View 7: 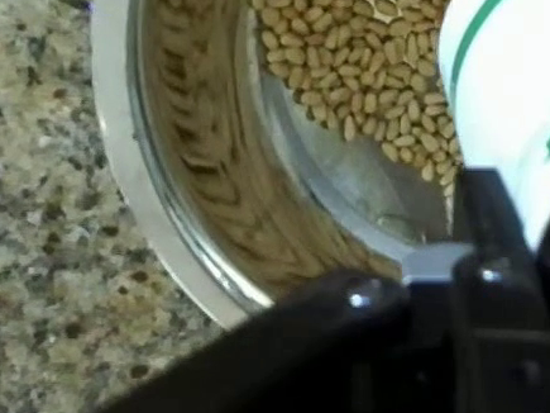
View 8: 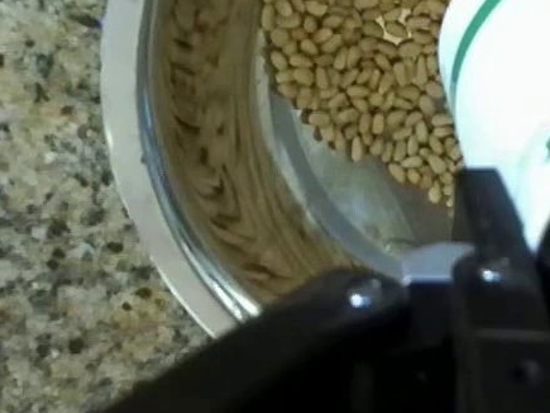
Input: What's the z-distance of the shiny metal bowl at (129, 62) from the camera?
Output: roughly 24.8 centimeters
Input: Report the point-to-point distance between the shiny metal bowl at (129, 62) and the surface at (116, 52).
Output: roughly 0.4 centimeters
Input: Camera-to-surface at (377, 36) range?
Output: roughly 31.0 centimeters
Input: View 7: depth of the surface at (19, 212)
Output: roughly 35.2 centimeters
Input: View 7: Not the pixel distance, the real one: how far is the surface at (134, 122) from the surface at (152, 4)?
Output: roughly 3.3 centimeters
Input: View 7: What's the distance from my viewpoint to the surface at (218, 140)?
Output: roughly 28.8 centimeters
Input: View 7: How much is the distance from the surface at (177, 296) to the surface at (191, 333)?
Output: roughly 1.8 centimeters
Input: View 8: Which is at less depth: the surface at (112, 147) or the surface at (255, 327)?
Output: the surface at (255, 327)
